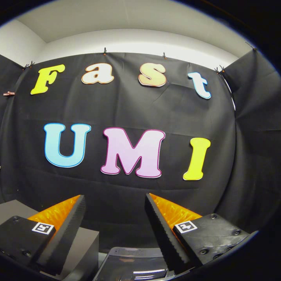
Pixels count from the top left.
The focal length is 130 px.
Q1. What is the distance between the black cloth wall at (120, 113) and the spot at pixel (116, 61), measured point to point? Give it in centimetres.
A1. 36.4

Q2. What depth would a depth sensor at the camera report for the black cloth wall at (120, 113)? Give it in centimetres.
A2. 53.6

Q3. Taking depth into account, what's the distance between the spot at pixel (58, 150) and the spot at pixel (55, 131)? Give it in centimetres.
A3. 10.6

Q4. Could you check which is nearer to the camera, the spot at pixel (116, 61) or the spot at pixel (145, 231)?
A4. spot at pixel (145, 231)

Q5. How distant is the spot at pixel (32, 150) from the spot at pixel (23, 200)? Give it in centimetres.
A5. 39.3

